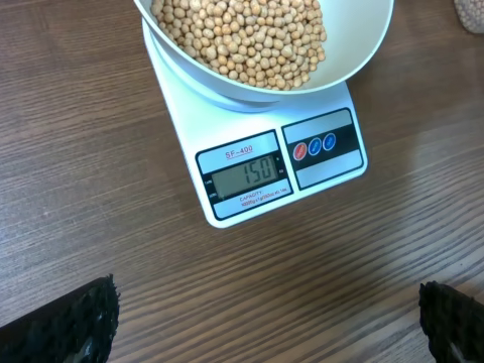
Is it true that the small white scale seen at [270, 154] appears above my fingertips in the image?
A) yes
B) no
A
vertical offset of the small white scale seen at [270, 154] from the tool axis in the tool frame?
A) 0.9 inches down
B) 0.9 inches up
A
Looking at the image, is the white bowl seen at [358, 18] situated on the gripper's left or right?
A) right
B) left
A
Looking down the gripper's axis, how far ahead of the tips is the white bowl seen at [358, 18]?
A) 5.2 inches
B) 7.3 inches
B
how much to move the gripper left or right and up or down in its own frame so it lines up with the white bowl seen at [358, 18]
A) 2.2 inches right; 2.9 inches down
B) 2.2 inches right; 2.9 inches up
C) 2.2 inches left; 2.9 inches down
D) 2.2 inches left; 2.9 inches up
B
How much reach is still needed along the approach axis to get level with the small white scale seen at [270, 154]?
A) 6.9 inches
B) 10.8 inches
A
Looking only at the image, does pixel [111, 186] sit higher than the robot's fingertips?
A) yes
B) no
A
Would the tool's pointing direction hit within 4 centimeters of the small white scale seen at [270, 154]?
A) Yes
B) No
A
